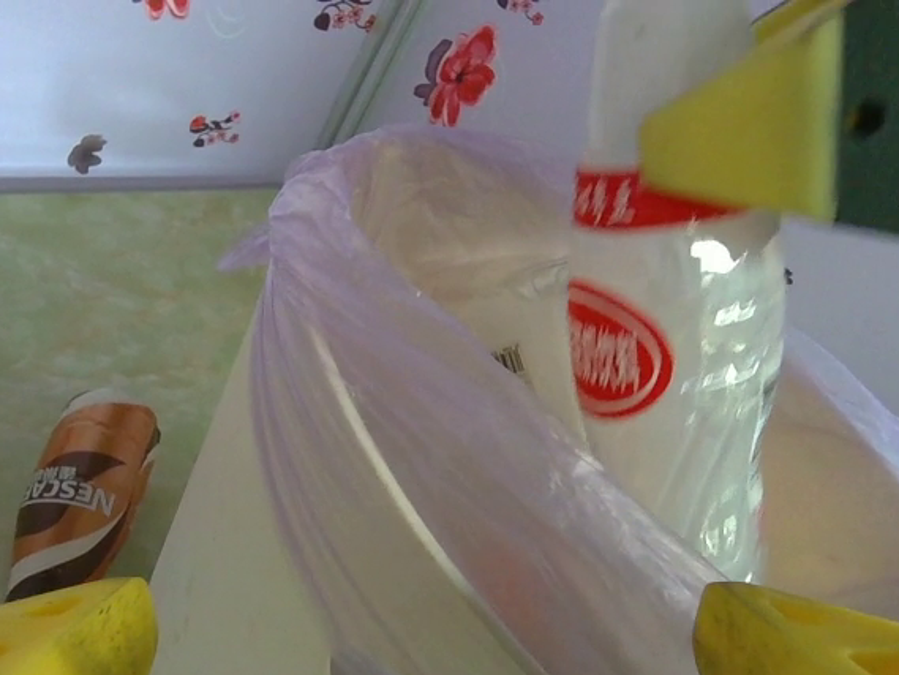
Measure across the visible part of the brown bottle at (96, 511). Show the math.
Physical size ≈ 5.6 cm
Endpoints: (30, 484), (132, 526)
Size in pixels = √((132 − 30)² + (526 − 484)²) = 110 px
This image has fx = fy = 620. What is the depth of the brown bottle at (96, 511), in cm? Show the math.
Depth = focal length × physical size / size in pixels = 620 × 5.6 / 110 = 31.6 cm
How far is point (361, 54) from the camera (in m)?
0.727
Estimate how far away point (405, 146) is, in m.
0.222
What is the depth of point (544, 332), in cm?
26.4
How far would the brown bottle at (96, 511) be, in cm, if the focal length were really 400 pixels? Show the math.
Depth = focal length × physical size / size in pixels = 400 × 5.6 / 110 = 20.4 cm
